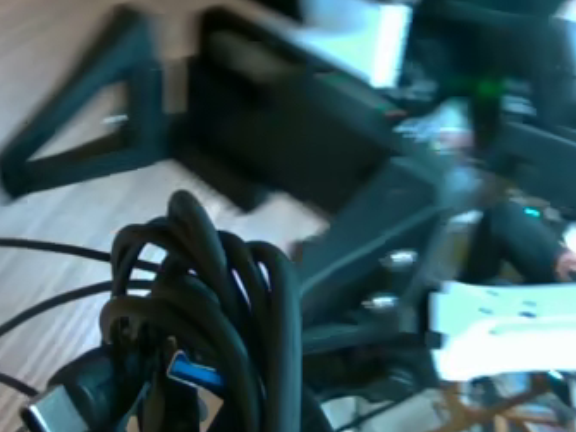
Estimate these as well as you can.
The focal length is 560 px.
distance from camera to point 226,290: 0.089 metres
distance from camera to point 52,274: 0.370 metres
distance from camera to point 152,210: 0.458 metres
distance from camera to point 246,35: 0.188 metres
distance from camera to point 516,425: 2.599 metres
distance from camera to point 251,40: 0.187 metres
